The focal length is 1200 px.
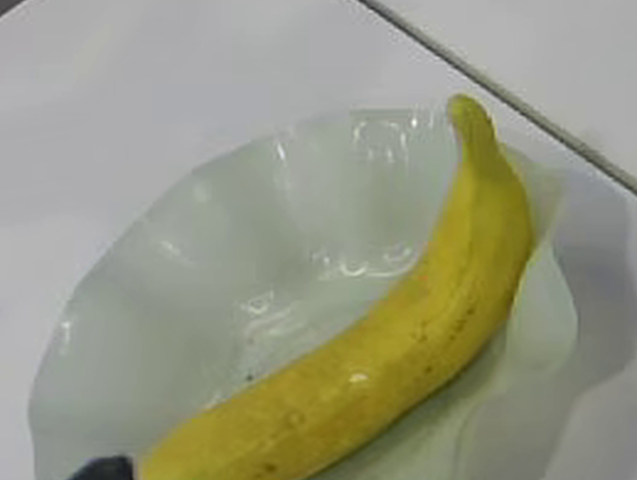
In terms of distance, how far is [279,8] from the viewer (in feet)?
2.344

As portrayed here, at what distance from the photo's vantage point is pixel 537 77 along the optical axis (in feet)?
1.900

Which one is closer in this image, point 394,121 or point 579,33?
point 394,121

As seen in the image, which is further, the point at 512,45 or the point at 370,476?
the point at 512,45

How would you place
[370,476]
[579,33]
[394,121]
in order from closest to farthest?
[370,476], [394,121], [579,33]

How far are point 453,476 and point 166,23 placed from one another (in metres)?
0.411

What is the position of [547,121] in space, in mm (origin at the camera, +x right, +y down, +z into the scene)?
(107, -56, 557)

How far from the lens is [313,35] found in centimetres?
68.0

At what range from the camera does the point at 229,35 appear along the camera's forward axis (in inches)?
28.21

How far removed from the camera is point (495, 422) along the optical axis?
0.458 m

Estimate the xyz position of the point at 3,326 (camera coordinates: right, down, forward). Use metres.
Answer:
(-0.155, 0.043, 0.629)

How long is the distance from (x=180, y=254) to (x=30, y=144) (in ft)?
0.759

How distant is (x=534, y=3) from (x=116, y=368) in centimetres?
28.1

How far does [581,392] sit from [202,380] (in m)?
0.166

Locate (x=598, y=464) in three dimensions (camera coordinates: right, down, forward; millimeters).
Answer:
(101, 81, 427)

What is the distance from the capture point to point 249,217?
0.540 m

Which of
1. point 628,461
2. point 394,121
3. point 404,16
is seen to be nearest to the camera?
point 628,461

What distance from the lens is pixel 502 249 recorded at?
1.474ft

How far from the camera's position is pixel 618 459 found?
425mm

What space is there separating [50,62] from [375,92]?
0.254 m

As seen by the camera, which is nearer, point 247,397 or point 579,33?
point 247,397

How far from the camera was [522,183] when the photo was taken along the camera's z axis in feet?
1.488

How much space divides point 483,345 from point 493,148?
0.080 metres
